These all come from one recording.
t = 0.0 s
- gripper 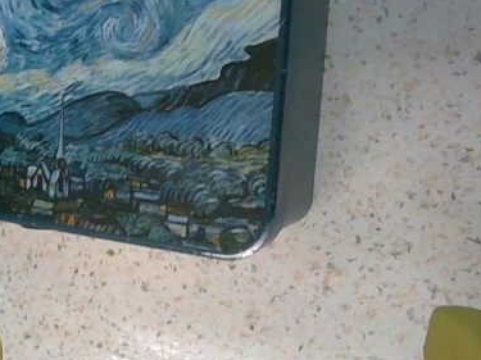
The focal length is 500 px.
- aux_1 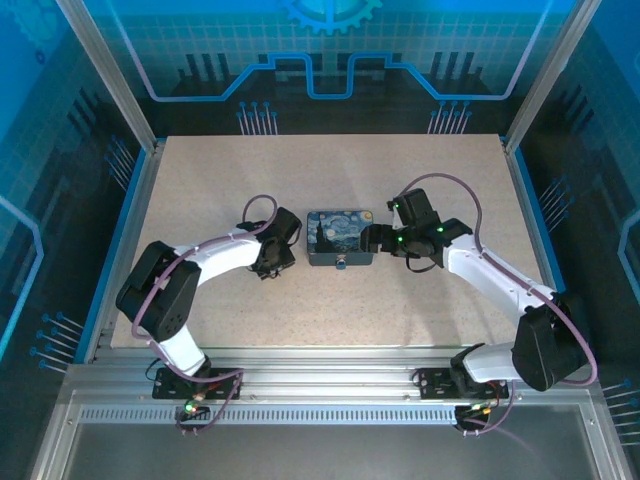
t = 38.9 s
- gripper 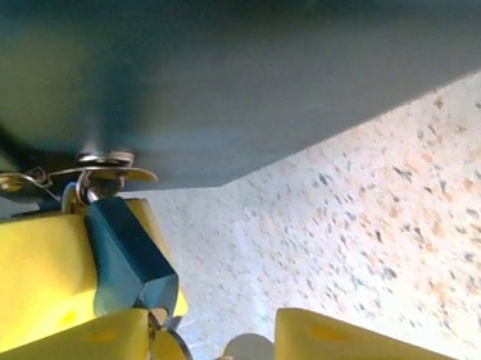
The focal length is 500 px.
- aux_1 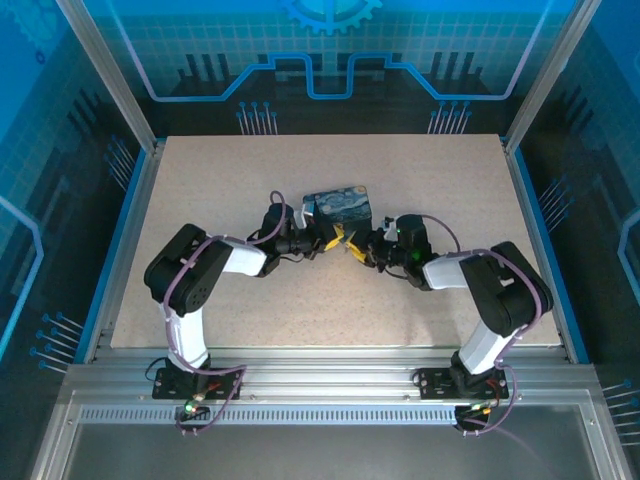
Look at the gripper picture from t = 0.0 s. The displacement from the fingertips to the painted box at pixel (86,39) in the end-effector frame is 4.0 centimeters left, 3.1 centimeters up and 9.5 centimeters forward.
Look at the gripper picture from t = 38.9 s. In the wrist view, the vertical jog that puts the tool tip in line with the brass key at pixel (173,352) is 0.3 centimeters down.
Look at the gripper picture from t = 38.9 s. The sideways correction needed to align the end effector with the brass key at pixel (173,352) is 0.7 centimeters left.
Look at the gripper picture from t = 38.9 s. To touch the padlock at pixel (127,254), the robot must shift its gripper 1.5 centimeters left, 1.3 centimeters up and 0.6 centimeters forward.
